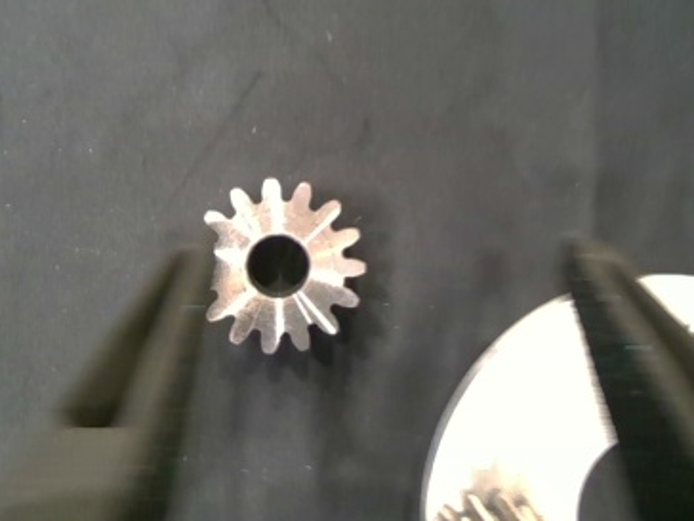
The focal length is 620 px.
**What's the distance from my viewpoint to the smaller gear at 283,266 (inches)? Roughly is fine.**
approx. 6 in

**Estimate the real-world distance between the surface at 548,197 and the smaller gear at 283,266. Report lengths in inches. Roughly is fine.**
approx. 3 in

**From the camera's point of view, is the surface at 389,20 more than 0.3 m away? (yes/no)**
no

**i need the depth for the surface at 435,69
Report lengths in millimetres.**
approx. 176 mm

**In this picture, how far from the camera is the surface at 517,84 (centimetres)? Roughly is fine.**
approx. 18 cm

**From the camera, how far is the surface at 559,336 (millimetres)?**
approx. 178 mm

